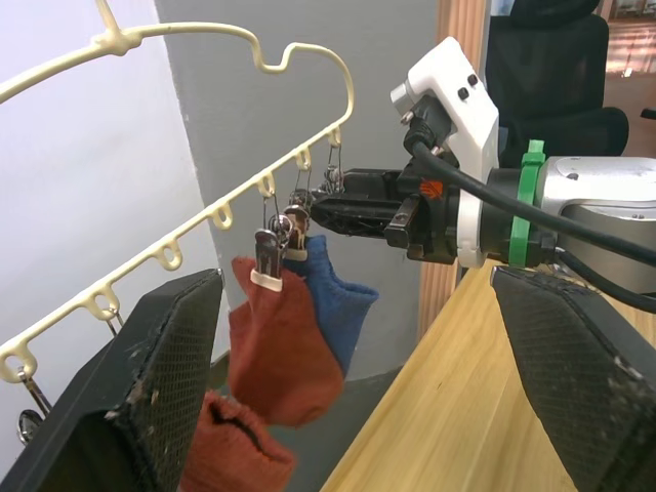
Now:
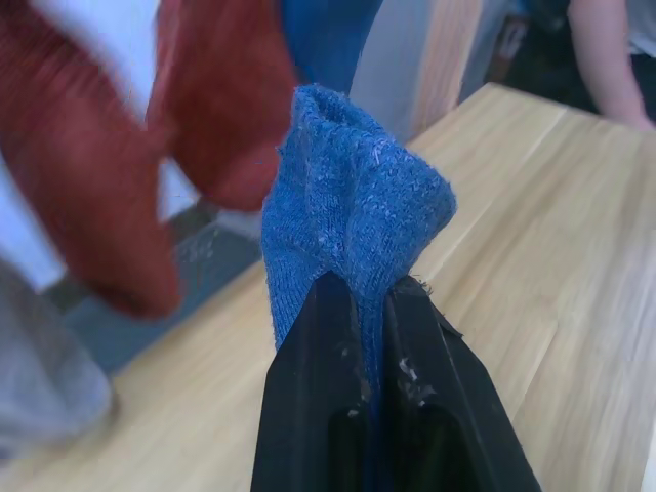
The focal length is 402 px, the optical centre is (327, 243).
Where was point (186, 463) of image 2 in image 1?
out of view
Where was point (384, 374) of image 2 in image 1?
on the gripper
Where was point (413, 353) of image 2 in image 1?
on the gripper
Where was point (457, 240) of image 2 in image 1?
[493, 422]
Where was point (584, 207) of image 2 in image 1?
hidden
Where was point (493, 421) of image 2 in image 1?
on the gripper
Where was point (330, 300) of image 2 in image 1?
on the gripper
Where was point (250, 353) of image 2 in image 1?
out of view
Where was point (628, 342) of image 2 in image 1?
out of view
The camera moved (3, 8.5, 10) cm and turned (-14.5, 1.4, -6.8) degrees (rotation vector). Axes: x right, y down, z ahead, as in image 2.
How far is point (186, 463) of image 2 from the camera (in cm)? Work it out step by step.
In image 1: out of view, so can't triangulate
Estimated depth ≈ 18.1 cm
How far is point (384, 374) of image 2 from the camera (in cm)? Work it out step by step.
In image 1: it moves with the camera, so can't triangulate
Estimated depth ≈ 6.6 cm
